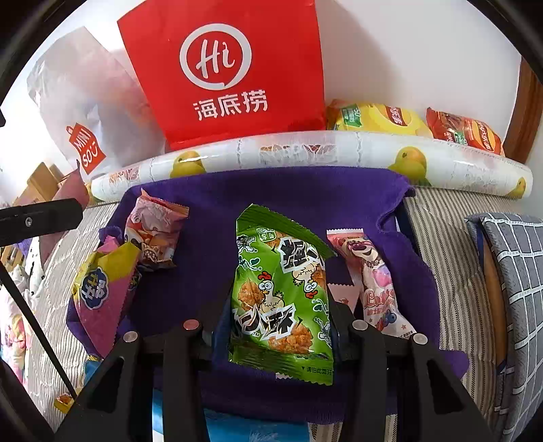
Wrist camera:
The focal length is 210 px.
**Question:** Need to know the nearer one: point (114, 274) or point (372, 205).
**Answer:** point (114, 274)

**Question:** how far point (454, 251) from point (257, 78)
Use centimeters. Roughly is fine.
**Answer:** 28

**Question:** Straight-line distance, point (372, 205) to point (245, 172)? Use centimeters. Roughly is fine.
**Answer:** 13

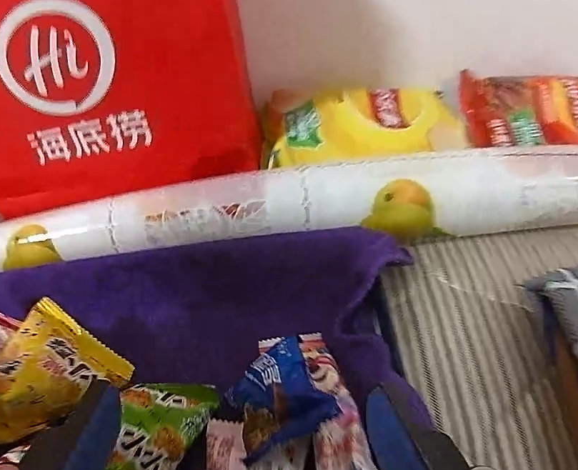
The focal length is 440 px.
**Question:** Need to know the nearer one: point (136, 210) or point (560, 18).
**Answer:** point (136, 210)

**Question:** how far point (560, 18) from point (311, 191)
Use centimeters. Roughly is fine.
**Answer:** 34

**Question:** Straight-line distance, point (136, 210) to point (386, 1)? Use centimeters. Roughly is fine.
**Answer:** 27

